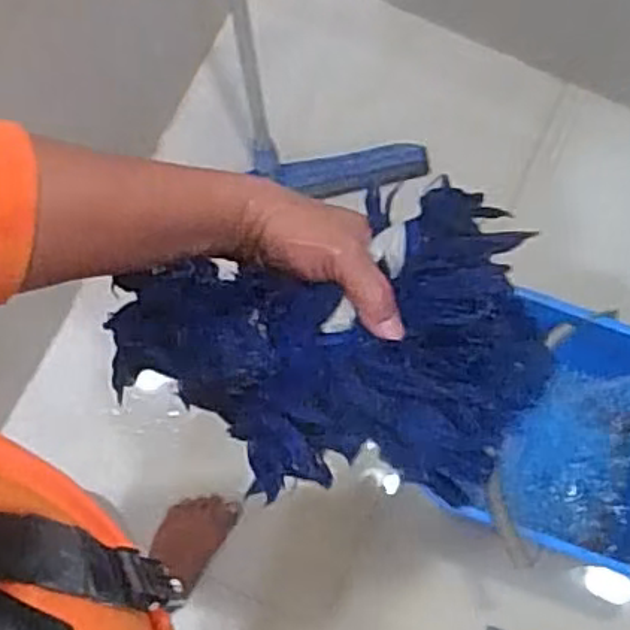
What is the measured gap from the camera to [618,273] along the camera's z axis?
141.9cm

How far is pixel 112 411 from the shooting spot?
140.3cm

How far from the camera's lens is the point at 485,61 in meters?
1.494

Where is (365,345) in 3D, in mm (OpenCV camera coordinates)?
(31, 19, 516)

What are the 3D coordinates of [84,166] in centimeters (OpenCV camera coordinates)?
(-12.3, -7.8, 48.0)

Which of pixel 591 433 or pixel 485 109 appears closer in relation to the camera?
pixel 591 433

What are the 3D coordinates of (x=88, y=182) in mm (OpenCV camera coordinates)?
(-122, -70, 484)

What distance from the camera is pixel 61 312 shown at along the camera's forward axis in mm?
1446

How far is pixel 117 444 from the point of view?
138.6 cm

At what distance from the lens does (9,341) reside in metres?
1.437

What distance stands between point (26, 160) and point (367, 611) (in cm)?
104.9

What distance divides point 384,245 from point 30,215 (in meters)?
0.202

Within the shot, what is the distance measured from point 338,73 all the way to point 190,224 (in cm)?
107.1

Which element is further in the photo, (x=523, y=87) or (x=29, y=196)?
(x=523, y=87)

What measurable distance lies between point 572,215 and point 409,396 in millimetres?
1008

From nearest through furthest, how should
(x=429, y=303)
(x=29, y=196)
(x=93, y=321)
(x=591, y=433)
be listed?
(x=29, y=196), (x=429, y=303), (x=591, y=433), (x=93, y=321)

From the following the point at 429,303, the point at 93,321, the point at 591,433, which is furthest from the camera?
the point at 93,321

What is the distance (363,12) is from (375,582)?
95.9 cm

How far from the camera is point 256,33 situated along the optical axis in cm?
151.8

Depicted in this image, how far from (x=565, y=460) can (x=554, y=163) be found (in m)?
0.520

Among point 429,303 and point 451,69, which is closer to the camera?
point 429,303

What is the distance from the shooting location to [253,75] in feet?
5.007

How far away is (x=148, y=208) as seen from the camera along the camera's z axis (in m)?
0.504
